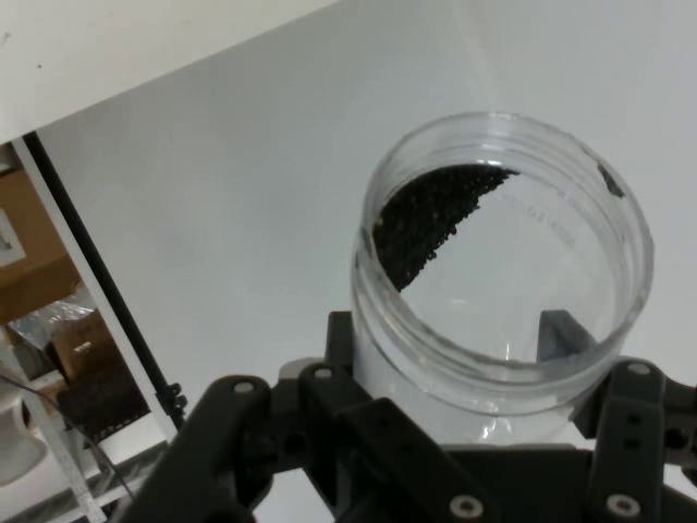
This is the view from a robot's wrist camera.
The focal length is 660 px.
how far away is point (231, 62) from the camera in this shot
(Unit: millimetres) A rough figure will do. 1042 mm.
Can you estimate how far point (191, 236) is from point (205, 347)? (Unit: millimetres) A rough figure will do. Around 186 mm.
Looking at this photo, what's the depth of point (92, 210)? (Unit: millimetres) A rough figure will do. Roughly 1061 mm from the viewpoint.
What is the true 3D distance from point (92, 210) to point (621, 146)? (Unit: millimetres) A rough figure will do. Straight line: 817 mm.
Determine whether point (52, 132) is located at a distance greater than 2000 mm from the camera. nope
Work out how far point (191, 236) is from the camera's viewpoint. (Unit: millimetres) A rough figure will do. Maybe 1071 mm.
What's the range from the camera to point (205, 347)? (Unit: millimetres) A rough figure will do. Roughly 1099 mm.
